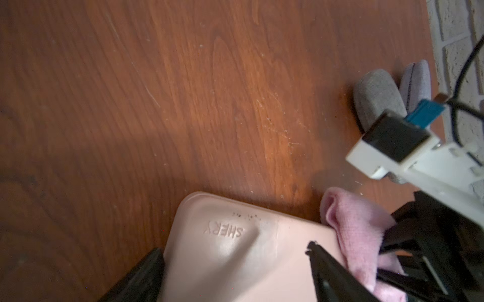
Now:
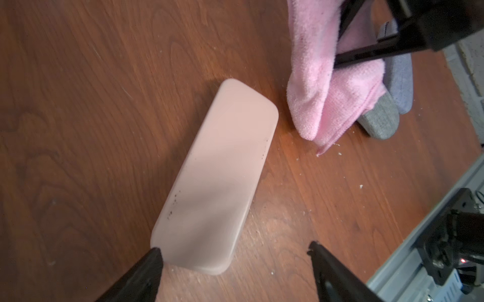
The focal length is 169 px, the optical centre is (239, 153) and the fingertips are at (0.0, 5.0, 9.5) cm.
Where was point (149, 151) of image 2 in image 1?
[174, 184]
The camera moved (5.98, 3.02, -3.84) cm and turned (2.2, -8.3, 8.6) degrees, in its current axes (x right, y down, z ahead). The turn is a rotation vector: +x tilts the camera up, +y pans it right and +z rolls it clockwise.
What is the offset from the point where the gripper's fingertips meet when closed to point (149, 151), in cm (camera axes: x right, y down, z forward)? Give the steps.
In image 1: (174, 184)
Lens distortion: small
Corrected for the turn = (174, 184) rotated by (-2.2, 8.3, -8.6) degrees = (206, 197)
Disparity in x = 206 - 149 = 57 px
Pixels from centre = 206 - 239 = -33 px
Depth = (focal length * move right - pixels from centre * move ahead) / disparity = (169 * 5.98 - (-33) * (-3.84)) / 57 = (1010.62 - 126.72) / 57 = 883.9 / 57 = 15.5 cm
Right of the camera = (x - centre x) * depth / focal length = (149 - 239) * 15.5 / 169 = -8.3 cm
Down from the camera = (y - centre y) * depth / focal length = (151 - 153) * 15.5 / 169 = -0.2 cm
Offset = (right, down, depth) - fingertips = (-8.3, -0.2, 15.5) - (0.0, 5.0, 9.5) = (-8.3, -5.2, 6.0) cm
If I closed now, would that point be between the fingertips? no
